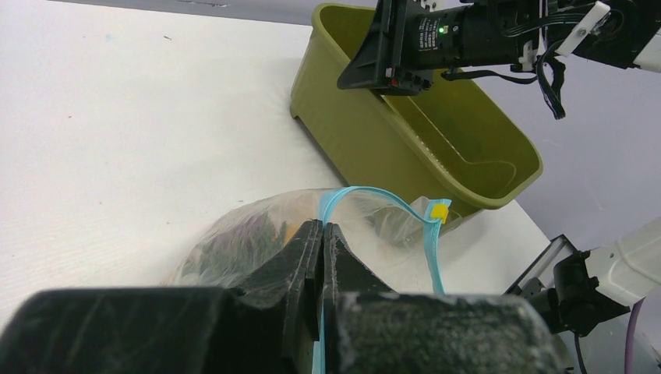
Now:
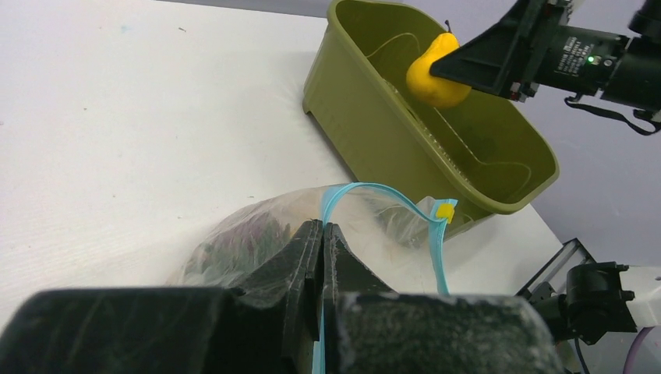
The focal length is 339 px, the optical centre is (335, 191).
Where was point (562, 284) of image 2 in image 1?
[551, 279]
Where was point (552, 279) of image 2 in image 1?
[541, 275]
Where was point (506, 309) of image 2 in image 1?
on the gripper
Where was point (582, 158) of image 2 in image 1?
[564, 156]
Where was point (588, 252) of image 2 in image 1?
[575, 247]
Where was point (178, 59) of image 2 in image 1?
[163, 67]
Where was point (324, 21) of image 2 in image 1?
[309, 28]
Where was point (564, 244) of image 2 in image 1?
[552, 240]
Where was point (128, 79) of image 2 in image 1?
[113, 87]
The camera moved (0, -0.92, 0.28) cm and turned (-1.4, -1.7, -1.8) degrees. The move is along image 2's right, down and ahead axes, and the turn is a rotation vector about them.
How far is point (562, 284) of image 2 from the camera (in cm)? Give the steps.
Match in image 1: (551, 279)
Lens distortion: small
With the camera's turn undone = (551, 279) rotated by (1.4, 1.7, 1.8) degrees = (561, 279)
Parallax in y = 279 − 284 = -5 px, too small to triangulate
Estimated depth ≈ 61.7 cm
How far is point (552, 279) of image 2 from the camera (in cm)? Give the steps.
Match in image 1: (541, 275)
Lens distortion: small
With the camera's turn undone = (541, 275) rotated by (1.4, 1.7, 1.8) degrees = (551, 274)
Parallax in y = 274 − 279 = -5 px, too small to triangulate
Estimated depth ≈ 61.8 cm
